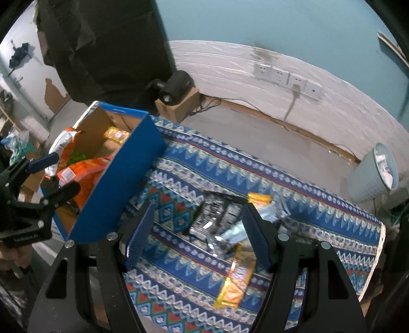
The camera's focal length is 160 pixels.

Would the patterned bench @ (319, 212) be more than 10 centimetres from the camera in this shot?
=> Yes
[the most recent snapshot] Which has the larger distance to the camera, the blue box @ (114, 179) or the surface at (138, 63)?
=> The surface at (138, 63)
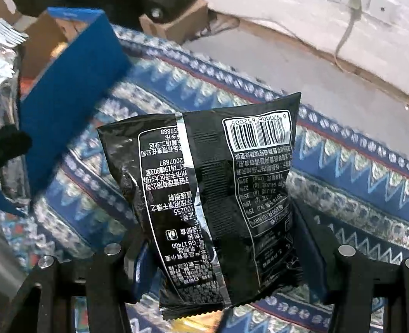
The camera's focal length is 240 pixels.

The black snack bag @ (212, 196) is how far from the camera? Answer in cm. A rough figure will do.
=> 8 centimetres
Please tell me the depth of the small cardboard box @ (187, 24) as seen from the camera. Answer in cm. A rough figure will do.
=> 80 centimetres
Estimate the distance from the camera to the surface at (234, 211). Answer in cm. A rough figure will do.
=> 9 centimetres
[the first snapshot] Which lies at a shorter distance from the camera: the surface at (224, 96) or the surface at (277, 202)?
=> The surface at (277, 202)
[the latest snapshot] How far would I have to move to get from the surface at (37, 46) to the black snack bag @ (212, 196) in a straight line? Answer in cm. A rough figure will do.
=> 51 centimetres
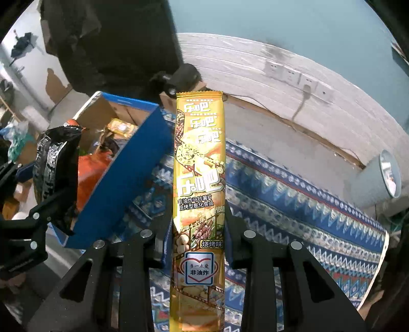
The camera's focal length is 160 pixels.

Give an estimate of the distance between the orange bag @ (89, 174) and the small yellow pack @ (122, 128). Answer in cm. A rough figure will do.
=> 20 centimetres
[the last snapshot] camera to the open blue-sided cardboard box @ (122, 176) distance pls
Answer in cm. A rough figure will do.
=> 25 centimetres
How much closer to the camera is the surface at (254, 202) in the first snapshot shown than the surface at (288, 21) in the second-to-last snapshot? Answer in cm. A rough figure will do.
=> 43 centimetres
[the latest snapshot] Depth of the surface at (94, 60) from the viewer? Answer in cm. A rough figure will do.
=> 43 centimetres
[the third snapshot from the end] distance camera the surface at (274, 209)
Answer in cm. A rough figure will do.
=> 23 centimetres
